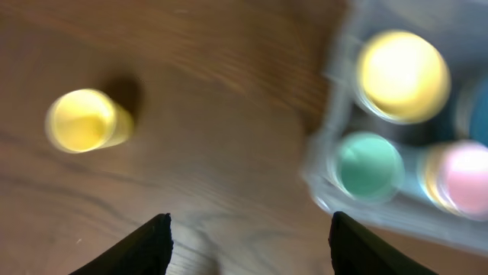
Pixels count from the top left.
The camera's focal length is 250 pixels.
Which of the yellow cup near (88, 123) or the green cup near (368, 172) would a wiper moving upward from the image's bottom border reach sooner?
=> the green cup
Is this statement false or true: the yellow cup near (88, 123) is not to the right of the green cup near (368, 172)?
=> true
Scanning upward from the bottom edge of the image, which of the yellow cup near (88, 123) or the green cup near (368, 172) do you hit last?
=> the yellow cup
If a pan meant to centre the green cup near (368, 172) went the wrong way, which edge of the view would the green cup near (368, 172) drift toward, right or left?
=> right
